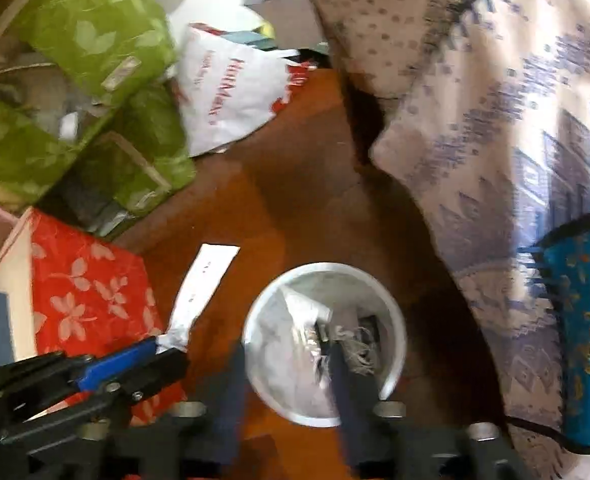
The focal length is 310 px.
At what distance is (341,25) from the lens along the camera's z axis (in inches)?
9.46

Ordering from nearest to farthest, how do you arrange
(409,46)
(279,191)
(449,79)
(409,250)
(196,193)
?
(449,79), (409,46), (409,250), (279,191), (196,193)

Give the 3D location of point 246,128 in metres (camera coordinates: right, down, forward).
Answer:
(-0.112, -0.264, 0.702)

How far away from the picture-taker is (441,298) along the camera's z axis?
478 millimetres

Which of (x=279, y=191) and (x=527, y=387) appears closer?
(x=527, y=387)

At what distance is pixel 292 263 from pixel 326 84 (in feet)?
1.524

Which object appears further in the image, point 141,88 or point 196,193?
point 196,193

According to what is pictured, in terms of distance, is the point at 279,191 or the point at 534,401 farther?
the point at 279,191

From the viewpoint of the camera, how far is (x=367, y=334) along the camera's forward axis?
45.4 cm

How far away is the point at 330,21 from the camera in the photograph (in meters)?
0.257

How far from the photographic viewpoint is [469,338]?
440 mm

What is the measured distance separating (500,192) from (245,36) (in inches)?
34.48

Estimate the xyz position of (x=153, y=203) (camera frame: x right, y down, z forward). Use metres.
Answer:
(-0.344, -0.095, 0.711)

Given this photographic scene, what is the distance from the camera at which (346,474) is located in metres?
0.413

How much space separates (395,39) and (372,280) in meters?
0.238

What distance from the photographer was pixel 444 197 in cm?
16.9

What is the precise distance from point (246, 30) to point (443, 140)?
2.897 feet

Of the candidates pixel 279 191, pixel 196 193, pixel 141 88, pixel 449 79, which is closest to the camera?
pixel 449 79

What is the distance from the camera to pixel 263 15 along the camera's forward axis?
335 mm

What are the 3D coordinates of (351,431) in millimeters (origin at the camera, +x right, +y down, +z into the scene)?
(16, 51, 71)

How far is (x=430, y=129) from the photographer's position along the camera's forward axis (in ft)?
0.494

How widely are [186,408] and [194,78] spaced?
2.261 feet

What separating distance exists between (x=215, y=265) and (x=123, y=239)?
2.169 ft
